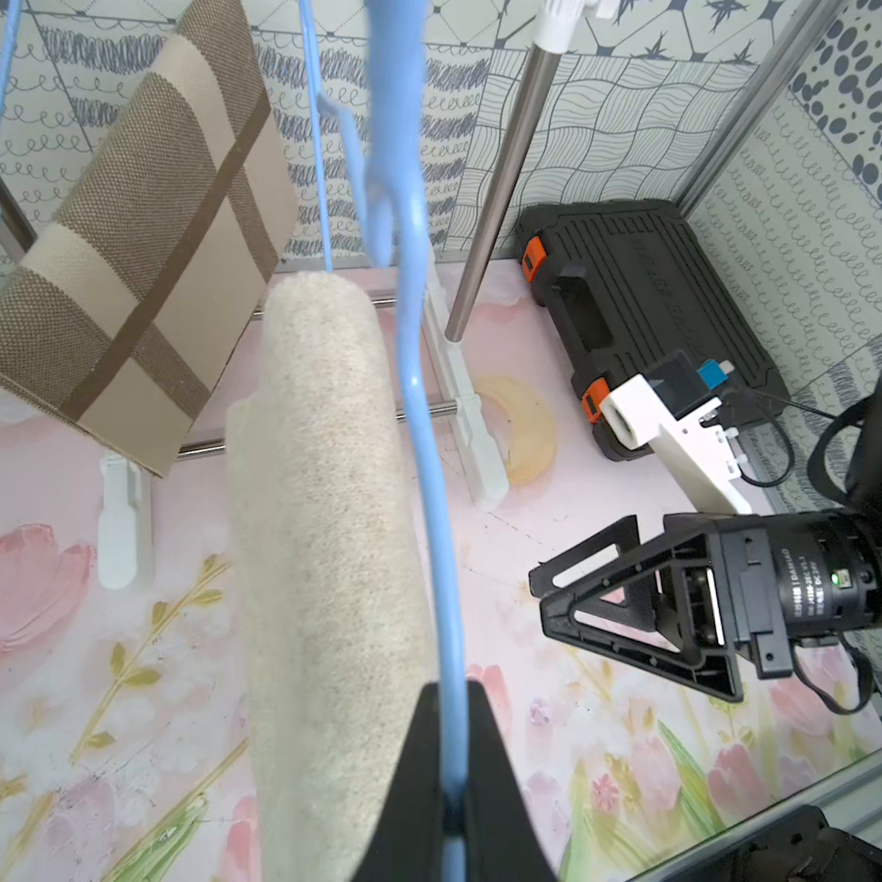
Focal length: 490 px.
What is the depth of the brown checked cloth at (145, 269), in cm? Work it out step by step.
Real size ≈ 28.0 cm
Edges: (59, 417), (260, 75)
Size in pixels = √((260 - 59)² + (417 - 75)²) = 397 px
Depth = focal length × real size / size in pixels = 490 × 28.0 / 397 = 34.6 cm
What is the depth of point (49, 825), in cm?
39.0
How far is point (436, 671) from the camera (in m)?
0.16
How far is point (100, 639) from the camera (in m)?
0.45
